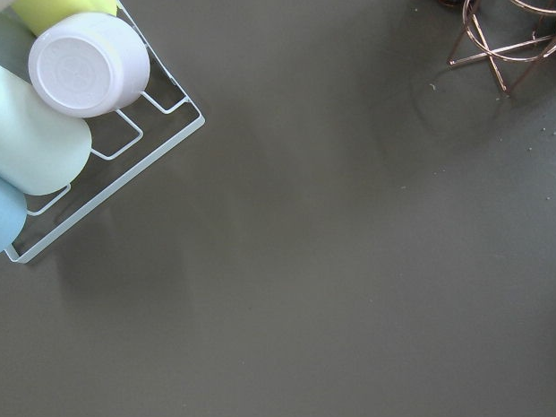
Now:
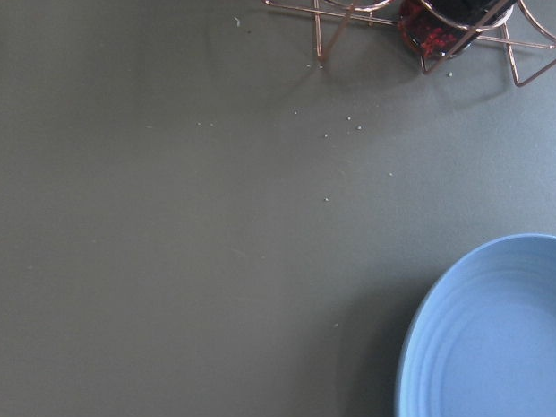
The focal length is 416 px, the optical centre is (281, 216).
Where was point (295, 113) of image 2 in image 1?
[501, 140]
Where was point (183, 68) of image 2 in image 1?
[409, 137]
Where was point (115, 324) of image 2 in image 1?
[434, 323]
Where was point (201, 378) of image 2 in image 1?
[502, 347]
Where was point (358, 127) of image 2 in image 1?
[554, 133]
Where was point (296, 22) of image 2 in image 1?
[476, 68]
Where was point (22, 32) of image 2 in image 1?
[304, 152]
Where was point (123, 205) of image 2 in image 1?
[408, 246]
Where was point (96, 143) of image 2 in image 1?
[376, 210]
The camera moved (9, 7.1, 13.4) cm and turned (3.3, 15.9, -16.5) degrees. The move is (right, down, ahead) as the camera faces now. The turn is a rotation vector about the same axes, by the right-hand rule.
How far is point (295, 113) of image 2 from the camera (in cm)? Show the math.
In image 1: (501, 140)
Lens distortion: small
With the camera's turn undone = (501, 140) rotated by (-3.3, -15.9, 16.5) degrees = (377, 214)
Shift in y = 214 - 113 = 101 px
Pixels from centre = 214 - 216 = -2 px
Depth = (focal length * move down - pixels from centre * move ahead) / shift = (416 * 7.1 - (-2) * 13.4) / 101 = (2953.6 - (-26.8)) / 101 = 2980.4 / 101 = 29.5 cm
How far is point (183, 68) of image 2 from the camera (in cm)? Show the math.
In image 1: (409, 137)
Lens distortion: small
With the camera's turn undone = (409, 137) rotated by (-3.3, -15.9, 16.5) degrees = (303, 186)
Shift in x = 303 - 183 = 120 px
Pixels from centre = 303 - 281 = 22 px
Depth = (focal length * move right - pixels from centre * move ahead) / shift = (416 * 9 - 22 * 13.4) / 120 = (3744 - 294.8) / 120 = 3449.2 / 120 = 28.7 cm
